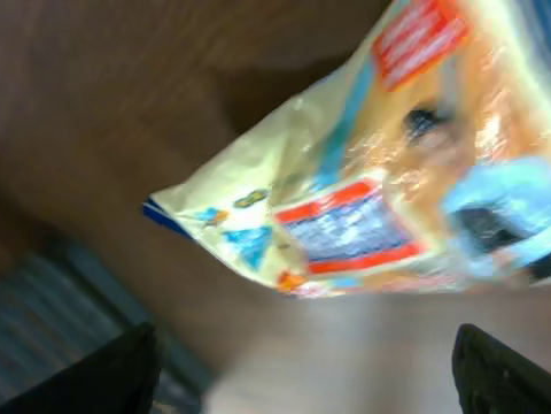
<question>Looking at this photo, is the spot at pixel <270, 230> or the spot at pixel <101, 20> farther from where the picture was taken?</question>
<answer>The spot at pixel <101, 20>.</answer>
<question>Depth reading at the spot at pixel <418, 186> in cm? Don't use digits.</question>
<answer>Thirteen centimetres.</answer>
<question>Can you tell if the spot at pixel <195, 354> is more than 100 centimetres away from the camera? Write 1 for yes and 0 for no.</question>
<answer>0</answer>
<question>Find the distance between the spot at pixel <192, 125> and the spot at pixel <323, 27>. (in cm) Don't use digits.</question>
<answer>Twelve centimetres.</answer>
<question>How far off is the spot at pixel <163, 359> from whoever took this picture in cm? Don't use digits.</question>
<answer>Fifty-six centimetres.</answer>
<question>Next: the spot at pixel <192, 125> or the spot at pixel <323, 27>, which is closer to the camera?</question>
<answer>The spot at pixel <323, 27>.</answer>
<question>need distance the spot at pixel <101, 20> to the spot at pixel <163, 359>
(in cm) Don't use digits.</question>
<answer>Forty-seven centimetres.</answer>
